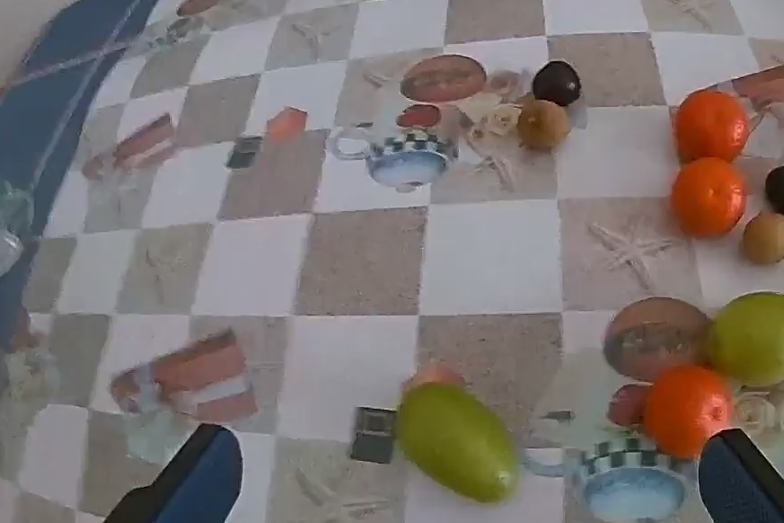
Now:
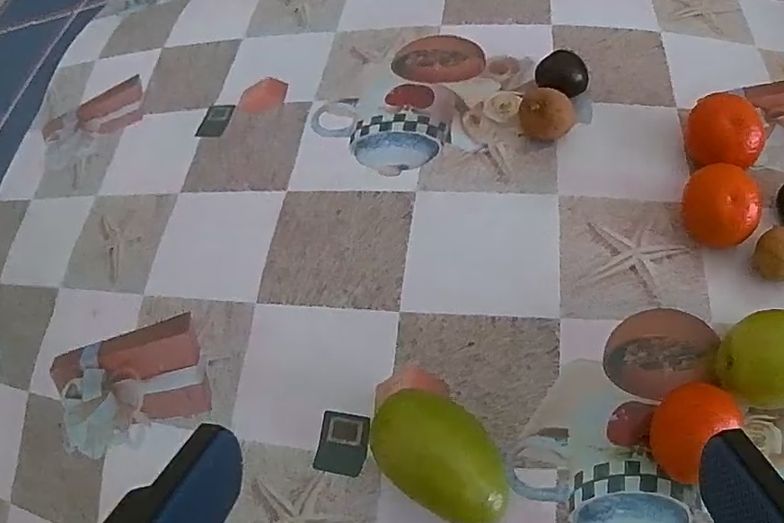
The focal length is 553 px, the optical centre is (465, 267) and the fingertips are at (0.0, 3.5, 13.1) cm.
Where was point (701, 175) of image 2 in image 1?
[688, 170]
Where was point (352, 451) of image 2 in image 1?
[382, 441]
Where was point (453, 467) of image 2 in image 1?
[468, 451]
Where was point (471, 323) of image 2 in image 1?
[482, 322]
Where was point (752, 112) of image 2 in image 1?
[736, 105]
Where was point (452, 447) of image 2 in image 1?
[466, 432]
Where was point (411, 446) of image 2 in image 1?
[431, 434]
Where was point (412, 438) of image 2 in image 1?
[431, 427]
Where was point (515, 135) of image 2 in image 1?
[516, 145]
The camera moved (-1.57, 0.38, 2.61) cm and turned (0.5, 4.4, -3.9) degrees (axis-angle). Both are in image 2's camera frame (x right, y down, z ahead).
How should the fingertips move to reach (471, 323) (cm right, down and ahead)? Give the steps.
In image 1: (482, 322)
Lens distortion: small
Without the rotation = (482, 322) rotated by (-0.5, -4.4, 3.9) degrees = (436, 327)
Shift in x = 436 - 471 = -35 px
Pixels from centre = 436 - 465 = -29 px
Depth = (focal length * move right - pixels from centre * move ahead) / shift = (553 * (-1.57) - (-29) * 2.61) / (-35) = (-868.21 - (-75.69)) / (-35) = -792.52 / (-35) = 22.6 cm
Right of the camera = (x - centre x) * depth / focal length = (471 - 465) * 22.6 / 553 = 0.2 cm
Down from the camera = (y - centre y) * depth / focal length = (323 - 267) * 22.6 / 553 = 2.3 cm
Offset = (right, down, depth) - fingertips = (0.2, 2.3, 22.6) - (0.0, 3.5, 13.1) = (0.2, -1.2, 9.5) cm
Between the fingers? no
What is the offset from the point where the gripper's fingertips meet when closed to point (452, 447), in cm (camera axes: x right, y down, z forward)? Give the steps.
In image 1: (466, 432)
Lens distortion: small
Without the rotation = (466, 432) rotated by (-0.5, -4.4, 3.9) degrees = (412, 436)
Shift in x = 412 - 452 = -40 px
Pixels from centre = 412 - 465 = -53 px
Depth = (focal length * move right - pixels from centre * move ahead) / shift = (553 * (-1.57) - (-53) * 2.61) / (-40) = (-868.21 - (-138.33)) / (-40) = -729.88 / (-40) = 18.2 cm
Right of the camera: about -0.5 cm
Down from the camera: about 6.1 cm
Offset = (right, down, depth) - fingertips = (-0.5, 6.1, 18.2) - (0.0, 3.5, 13.1) = (-0.5, 2.6, 5.1) cm
Between the fingers? no
